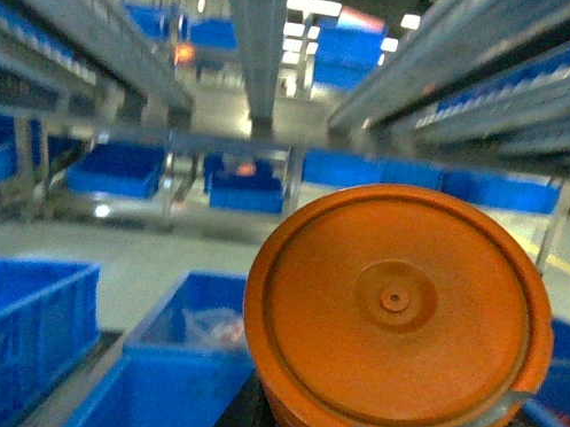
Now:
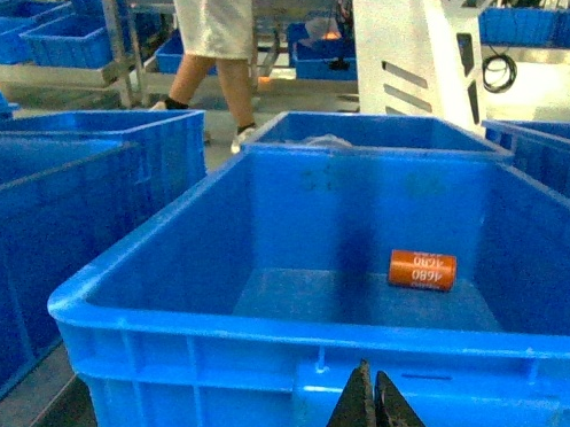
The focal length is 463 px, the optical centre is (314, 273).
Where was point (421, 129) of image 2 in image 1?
hidden
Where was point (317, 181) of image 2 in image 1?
[203, 388]
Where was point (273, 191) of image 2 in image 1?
[155, 397]
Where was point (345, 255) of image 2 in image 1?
out of view
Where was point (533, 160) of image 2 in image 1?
hidden
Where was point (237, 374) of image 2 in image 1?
out of view
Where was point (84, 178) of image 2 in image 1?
out of view
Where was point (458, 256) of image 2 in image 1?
out of view
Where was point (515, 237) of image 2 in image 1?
out of view
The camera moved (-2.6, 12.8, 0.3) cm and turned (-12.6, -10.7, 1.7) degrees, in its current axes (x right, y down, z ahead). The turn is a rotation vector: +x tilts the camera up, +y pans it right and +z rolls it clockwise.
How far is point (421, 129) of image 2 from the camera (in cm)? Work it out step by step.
Same point in image 1: hidden, so can't triangulate
Estimated depth ~ 97.9 cm
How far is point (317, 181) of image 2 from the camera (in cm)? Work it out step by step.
Same point in image 1: (203, 388)
Lens distortion: small
With the camera's turn undone = (203, 388) rotated by (12.6, 10.7, -1.7) degrees = (295, 284)
Disparity in y = 284 - 181 = 103 px
Pixels from centre = 284 - 273 = 11 px
Depth = (focal length * move down - pixels from centre * move ahead) / disparity = (463 * 12.8 - 11 * 0.3) / 103 = (5926.4 - 3.3) / 103 = 5923.1 / 103 = 57.5 cm
